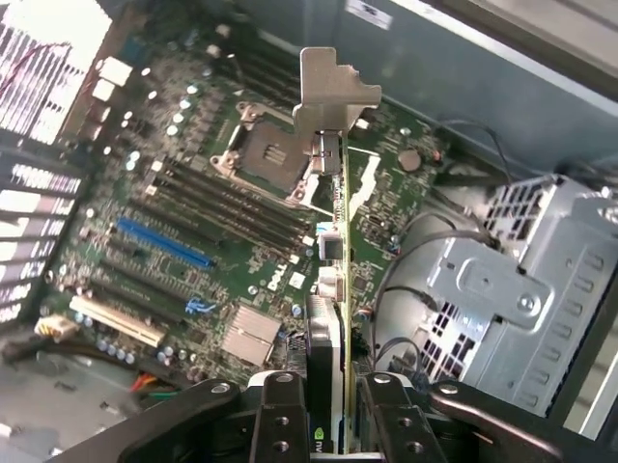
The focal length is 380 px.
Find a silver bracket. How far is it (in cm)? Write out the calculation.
Pixel: (475, 277)
Endpoints: (438, 259), (540, 313)
Size in the image = sqrt((540 - 438)**2 + (313 - 259)**2) = 115 px
Physical size ~ 8.6 cm
Distance from the camera = focal length * physical size / size in the image = 380 * 8.6 / 115 = 28.4 cm
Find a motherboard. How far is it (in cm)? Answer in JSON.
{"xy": [183, 272], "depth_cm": 35.0}
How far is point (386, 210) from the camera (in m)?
0.354
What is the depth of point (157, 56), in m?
0.346
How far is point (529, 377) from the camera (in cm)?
27.9
